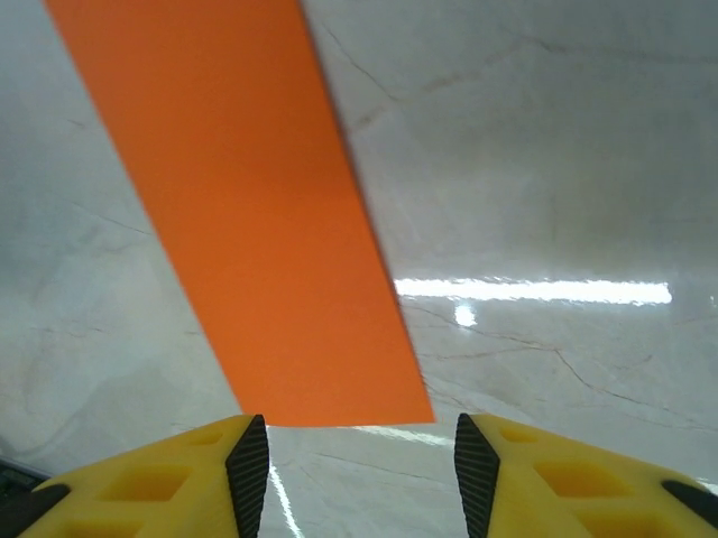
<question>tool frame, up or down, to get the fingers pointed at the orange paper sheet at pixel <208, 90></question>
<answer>up</answer>
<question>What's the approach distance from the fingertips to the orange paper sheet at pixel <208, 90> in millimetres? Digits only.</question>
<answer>89</answer>
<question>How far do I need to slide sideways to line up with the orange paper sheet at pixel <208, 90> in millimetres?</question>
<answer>left: 50</answer>
